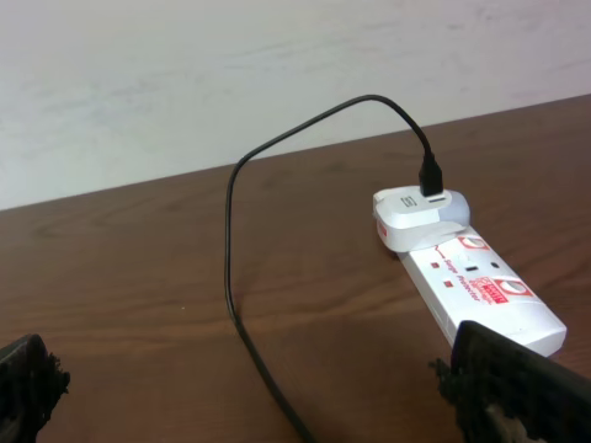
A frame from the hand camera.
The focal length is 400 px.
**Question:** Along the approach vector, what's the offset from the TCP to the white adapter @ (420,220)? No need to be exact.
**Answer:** 216 mm

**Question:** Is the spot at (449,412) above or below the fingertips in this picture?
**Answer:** Below

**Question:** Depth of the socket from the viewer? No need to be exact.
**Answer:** 278 mm

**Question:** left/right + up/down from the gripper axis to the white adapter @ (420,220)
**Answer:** Right by 142 mm / down by 61 mm

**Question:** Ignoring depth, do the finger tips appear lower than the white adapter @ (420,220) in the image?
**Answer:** Yes

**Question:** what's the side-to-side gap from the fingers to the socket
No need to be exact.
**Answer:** Right by 162 mm

